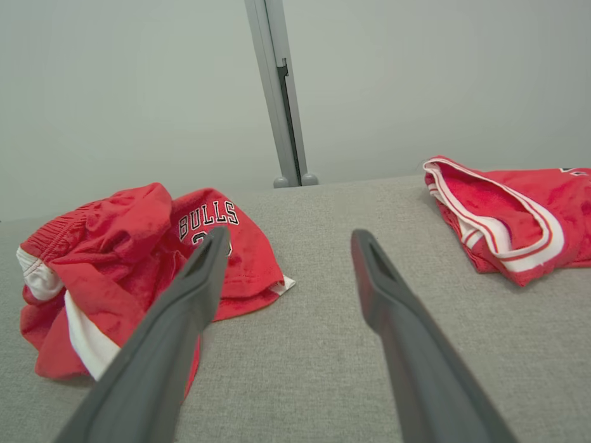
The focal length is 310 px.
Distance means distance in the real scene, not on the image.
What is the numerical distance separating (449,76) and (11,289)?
0.76 metres

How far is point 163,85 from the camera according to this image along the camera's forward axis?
2.152 ft

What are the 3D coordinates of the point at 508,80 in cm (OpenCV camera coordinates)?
(40.3, -26.9, 57.5)

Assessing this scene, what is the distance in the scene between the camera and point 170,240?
0.27 m

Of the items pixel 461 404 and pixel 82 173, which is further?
pixel 82 173

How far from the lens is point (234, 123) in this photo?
2.255 feet

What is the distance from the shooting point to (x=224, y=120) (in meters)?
0.69

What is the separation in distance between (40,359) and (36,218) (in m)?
0.44

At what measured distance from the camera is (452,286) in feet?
0.83

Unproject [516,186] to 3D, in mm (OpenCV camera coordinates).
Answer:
(227, -36, 315)

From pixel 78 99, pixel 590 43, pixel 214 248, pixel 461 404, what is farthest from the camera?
pixel 78 99

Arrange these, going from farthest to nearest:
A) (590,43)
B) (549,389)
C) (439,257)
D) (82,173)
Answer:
(82,173), (590,43), (439,257), (549,389)

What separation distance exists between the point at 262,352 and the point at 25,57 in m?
0.85

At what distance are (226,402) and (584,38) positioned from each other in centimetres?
77.7

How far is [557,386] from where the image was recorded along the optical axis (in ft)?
0.60

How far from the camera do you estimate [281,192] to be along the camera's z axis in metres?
0.46

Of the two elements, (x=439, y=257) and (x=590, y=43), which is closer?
(x=439, y=257)

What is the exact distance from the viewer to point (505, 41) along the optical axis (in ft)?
1.77

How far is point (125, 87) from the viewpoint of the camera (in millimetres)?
669

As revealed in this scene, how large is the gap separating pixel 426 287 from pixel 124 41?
717 millimetres

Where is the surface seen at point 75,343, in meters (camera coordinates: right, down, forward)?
(-0.138, 0.076, 0.189)

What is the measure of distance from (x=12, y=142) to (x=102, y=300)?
0.89 m

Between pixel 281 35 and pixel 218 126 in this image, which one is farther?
pixel 218 126
